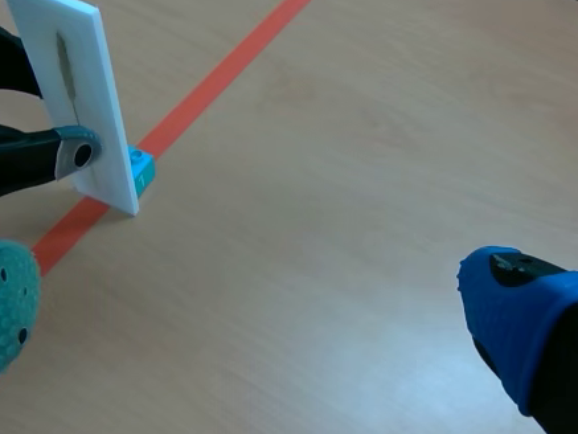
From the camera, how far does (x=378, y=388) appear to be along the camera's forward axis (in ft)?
0.974

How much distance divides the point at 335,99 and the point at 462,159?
11.3cm

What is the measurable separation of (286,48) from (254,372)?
29.3 cm

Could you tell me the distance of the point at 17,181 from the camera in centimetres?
25.2

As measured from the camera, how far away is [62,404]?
27.8 centimetres

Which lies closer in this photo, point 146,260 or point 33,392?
point 33,392

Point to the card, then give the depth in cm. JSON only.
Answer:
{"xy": [65, 84], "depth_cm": 27.6}

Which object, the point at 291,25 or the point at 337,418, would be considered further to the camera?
the point at 291,25

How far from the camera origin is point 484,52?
487 mm

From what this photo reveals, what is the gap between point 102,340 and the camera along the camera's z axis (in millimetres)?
301

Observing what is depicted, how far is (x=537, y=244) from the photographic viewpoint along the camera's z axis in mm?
366

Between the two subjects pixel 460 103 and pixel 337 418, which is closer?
pixel 337 418

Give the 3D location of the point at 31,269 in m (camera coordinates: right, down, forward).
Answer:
(-0.053, 0.011, 0.105)

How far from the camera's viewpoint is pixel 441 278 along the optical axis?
1.125ft

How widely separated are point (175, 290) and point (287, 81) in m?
0.210

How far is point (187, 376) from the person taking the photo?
29.2 cm

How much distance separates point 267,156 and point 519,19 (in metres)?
0.317

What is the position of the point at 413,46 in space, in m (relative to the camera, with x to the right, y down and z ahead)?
(0.114, -0.155, 0.482)
